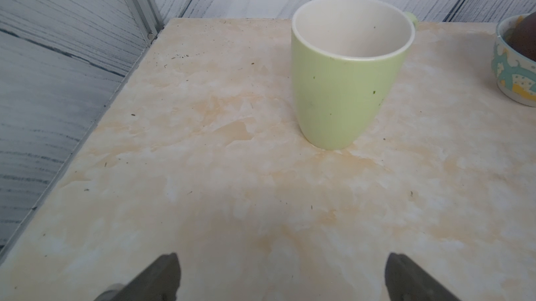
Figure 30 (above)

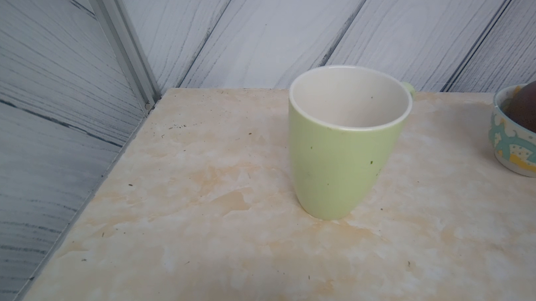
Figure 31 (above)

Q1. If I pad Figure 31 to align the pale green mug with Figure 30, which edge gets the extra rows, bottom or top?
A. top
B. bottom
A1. B

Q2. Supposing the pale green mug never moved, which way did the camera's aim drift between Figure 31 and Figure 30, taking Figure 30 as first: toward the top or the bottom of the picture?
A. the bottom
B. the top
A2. B

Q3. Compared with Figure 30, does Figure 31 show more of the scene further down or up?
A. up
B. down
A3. A

